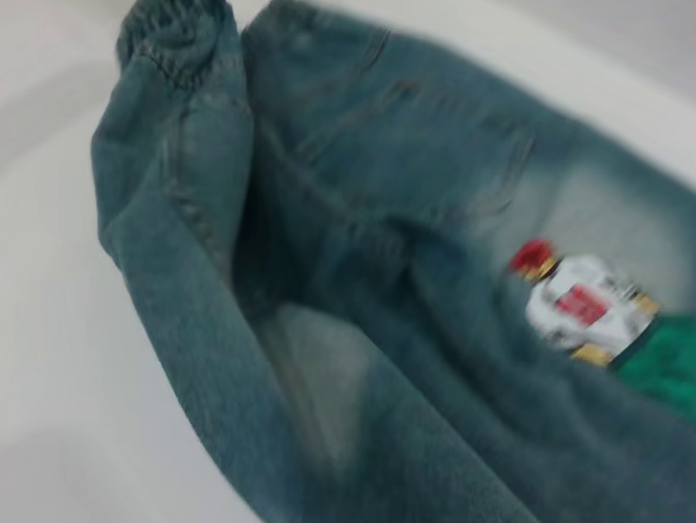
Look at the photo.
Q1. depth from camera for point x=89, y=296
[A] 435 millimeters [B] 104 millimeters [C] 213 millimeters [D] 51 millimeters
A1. A

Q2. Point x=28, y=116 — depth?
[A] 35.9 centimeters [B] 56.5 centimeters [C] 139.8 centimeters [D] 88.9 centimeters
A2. B

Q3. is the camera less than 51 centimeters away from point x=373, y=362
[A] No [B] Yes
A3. B

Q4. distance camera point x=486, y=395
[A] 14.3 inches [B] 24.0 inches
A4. A

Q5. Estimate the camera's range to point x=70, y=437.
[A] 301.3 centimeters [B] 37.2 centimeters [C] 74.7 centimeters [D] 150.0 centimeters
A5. B

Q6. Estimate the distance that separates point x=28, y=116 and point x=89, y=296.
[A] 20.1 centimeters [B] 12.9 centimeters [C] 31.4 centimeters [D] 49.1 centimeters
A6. A

